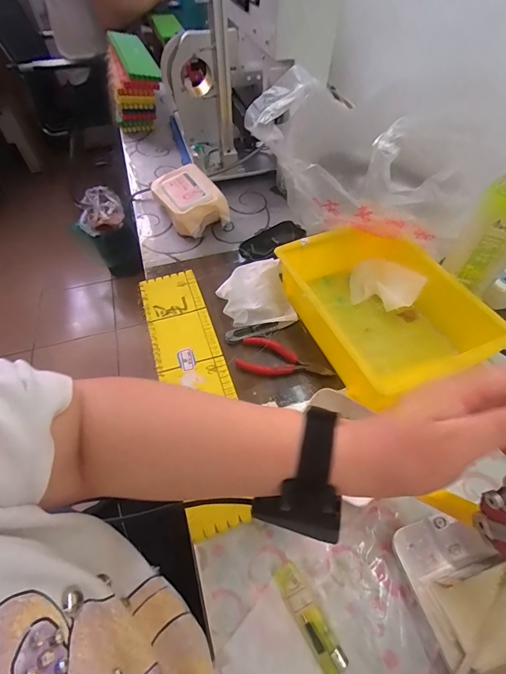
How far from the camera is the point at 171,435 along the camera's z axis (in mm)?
236

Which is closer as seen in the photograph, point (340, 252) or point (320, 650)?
point (320, 650)

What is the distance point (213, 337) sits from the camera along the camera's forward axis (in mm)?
436

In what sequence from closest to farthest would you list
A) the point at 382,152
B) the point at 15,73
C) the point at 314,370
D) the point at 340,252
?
1. the point at 382,152
2. the point at 314,370
3. the point at 340,252
4. the point at 15,73

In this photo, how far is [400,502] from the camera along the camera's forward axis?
0.318m

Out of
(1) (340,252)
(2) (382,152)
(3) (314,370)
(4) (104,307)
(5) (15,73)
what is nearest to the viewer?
(2) (382,152)

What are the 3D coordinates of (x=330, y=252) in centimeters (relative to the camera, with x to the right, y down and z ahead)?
(10.4, -11.4, 45.7)

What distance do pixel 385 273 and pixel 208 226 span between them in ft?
1.018

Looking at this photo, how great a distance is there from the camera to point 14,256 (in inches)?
54.09

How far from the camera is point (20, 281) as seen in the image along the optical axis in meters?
1.432

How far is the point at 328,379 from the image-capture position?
40.9 cm

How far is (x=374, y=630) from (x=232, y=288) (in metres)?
0.390

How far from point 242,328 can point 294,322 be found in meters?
0.069

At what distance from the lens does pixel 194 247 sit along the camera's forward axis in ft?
1.854

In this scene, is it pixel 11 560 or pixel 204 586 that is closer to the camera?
pixel 11 560

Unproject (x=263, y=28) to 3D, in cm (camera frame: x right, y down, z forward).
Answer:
(1.9, -55.5, 60.9)

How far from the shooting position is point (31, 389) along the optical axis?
21.1 centimetres

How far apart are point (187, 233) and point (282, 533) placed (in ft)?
1.530

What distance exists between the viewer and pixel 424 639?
264 millimetres

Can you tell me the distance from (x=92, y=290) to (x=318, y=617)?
1.499m

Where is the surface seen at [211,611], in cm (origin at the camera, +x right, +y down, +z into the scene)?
(-3.5, 22.7, 28.0)

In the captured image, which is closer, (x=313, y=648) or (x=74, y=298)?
(x=313, y=648)

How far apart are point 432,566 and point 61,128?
75.45 inches
